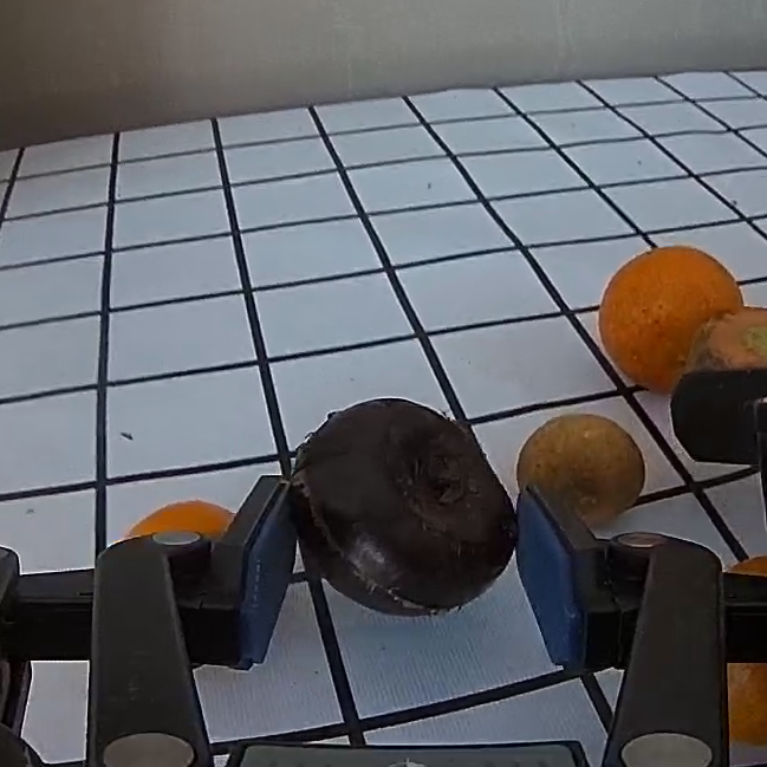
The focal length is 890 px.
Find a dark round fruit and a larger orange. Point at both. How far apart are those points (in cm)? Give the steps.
Dark round fruit: at (398, 504), depth ~ 14.0 cm
Larger orange: at (655, 306), depth ~ 22.3 cm
Gap in the image plane ~ 7.2 cm
Depth gap = 22.3 - 14.0 = 8.3 cm
Distance = sqrt(gap in the image plane**2 + depth gap**2) = sqrt(7.2**2 + 8.3**2) = 11.0 cm
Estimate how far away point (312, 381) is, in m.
0.247
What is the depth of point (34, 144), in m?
0.396
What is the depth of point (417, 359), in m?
0.254
